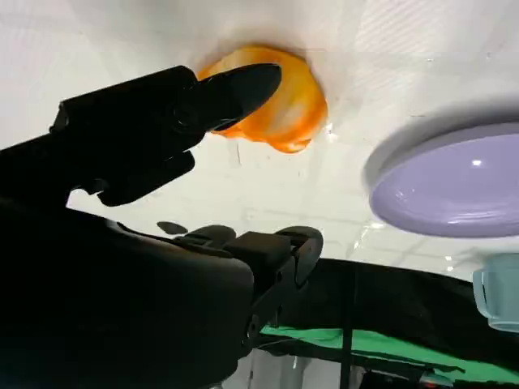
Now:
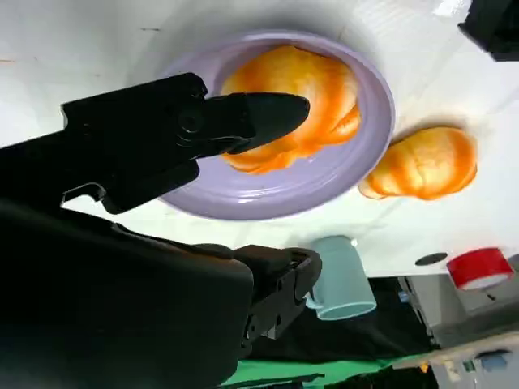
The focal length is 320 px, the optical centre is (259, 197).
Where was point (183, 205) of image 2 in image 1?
[394, 222]
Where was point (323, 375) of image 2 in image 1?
[464, 371]
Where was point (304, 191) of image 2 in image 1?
[504, 220]
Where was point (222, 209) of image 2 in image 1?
[422, 226]
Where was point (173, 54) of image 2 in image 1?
[427, 128]
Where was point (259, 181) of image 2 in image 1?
[461, 207]
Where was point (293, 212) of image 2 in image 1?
[487, 236]
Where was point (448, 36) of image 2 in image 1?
out of view
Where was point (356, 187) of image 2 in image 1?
out of view
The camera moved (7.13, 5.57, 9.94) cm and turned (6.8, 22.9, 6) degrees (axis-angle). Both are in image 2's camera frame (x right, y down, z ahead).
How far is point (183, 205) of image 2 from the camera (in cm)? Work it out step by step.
Same point in image 1: (394, 222)
Lens distortion: small
Corrected for the turn = (394, 222) rotated by (-6.8, -22.9, -6) degrees = (263, 251)
Parallax in x = 263 - 183 = 80 px
Pixels from centre = 263 - 259 = 4 px
Depth = (focal length × move right - pixels from centre × move ahead) / parallax = (320 × 7.13 - 4 × 9.94) / 80 = (2281.6 - 39.76) / 80 = 2241.84 / 80 = 28.0 cm
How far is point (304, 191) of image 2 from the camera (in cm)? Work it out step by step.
Same point in image 1: (504, 220)
Lens distortion: small
Corrected for the turn = (504, 220) rotated by (-6.8, -22.9, -6) degrees = (346, 236)
Parallax in y = 236 - 191 = 45 px
Pixels from centre = 236 - 197 = 39 px
Depth = (focal length × move down - pixels from centre × move ahead) / parallax = (320 × 5.57 - 39 × 9.94) / 45 = (1782.4 - 387.66) / 45 = 1394.74 / 45 = 31.0 cm
